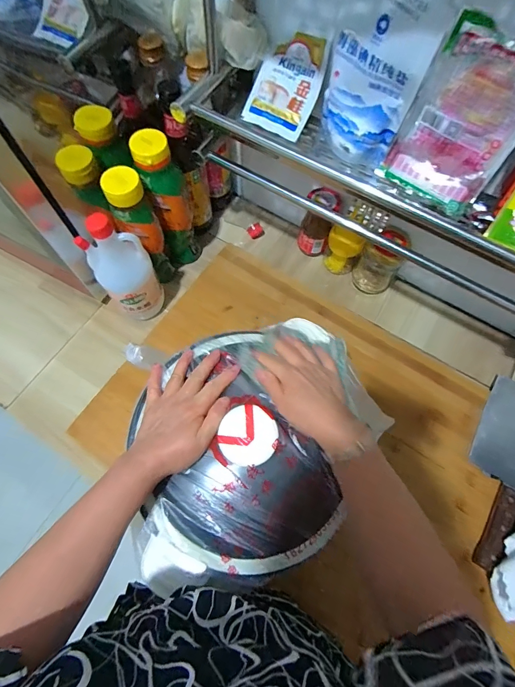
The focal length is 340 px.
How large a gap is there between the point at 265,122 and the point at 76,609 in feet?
1.885

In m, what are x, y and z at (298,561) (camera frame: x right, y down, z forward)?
(0.043, 0.226, 0.356)

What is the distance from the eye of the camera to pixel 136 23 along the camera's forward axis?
497mm

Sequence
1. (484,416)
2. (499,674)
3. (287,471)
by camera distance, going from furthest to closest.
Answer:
(484,416) → (287,471) → (499,674)

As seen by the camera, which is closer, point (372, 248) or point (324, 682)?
point (324, 682)

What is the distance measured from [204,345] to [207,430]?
11.8cm

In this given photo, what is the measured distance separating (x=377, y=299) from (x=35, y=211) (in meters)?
0.575

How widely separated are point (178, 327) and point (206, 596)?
39.4 cm

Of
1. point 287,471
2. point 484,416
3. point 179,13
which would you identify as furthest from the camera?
point 484,416

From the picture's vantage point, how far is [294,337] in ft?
1.425

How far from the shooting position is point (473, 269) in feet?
2.043

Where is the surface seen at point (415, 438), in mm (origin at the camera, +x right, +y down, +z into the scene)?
(251, 150, 544)

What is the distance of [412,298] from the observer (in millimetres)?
669

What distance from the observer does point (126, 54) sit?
54.1 cm

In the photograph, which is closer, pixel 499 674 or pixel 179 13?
pixel 499 674

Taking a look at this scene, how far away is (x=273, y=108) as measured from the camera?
46.5cm

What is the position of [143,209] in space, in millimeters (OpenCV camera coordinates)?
(-170, -200, 512)

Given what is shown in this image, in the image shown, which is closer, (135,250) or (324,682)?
(324,682)

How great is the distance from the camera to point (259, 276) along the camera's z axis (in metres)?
0.664

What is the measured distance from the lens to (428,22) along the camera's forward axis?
30.9cm

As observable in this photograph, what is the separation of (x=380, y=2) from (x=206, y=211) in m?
0.407

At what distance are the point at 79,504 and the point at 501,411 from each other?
0.632 m

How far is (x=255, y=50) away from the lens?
43.9cm
